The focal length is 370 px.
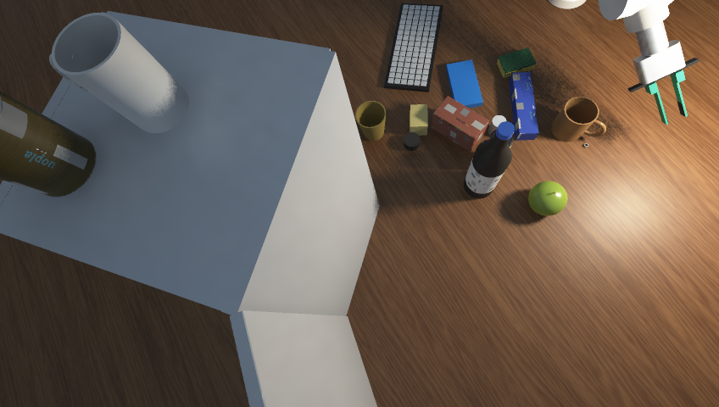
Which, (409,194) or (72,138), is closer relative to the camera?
(72,138)

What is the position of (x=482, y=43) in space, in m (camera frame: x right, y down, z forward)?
(0.362, -0.469, 1.093)

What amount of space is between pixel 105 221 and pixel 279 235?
0.607 feet

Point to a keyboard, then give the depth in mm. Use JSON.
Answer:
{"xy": [414, 47], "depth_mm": 1100}

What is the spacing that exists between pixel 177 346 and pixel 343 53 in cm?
94.6

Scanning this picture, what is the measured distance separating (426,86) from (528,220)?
1.506 feet

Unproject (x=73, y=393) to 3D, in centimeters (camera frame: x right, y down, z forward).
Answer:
(-73.0, 48.5, 94.9)

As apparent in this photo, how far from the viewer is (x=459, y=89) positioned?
1.036 meters

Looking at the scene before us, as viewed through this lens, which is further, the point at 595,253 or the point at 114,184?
the point at 595,253

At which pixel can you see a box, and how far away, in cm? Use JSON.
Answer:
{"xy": [523, 106], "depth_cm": 97.5}

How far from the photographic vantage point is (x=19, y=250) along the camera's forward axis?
1095mm

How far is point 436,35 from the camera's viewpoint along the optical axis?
110.6cm

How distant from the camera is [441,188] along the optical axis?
979 mm

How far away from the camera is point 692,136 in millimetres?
932

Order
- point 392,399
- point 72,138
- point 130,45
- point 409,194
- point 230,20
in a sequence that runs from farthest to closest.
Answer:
point 230,20
point 409,194
point 392,399
point 72,138
point 130,45

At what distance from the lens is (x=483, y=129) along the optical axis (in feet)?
3.105

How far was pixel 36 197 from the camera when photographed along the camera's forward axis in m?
0.416

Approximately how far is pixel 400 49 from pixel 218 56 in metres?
0.781

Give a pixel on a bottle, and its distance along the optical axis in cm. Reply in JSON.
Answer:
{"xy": [489, 163], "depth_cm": 76.9}

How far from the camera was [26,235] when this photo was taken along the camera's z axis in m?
0.403

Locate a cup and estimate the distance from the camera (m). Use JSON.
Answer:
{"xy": [371, 118], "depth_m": 1.037}
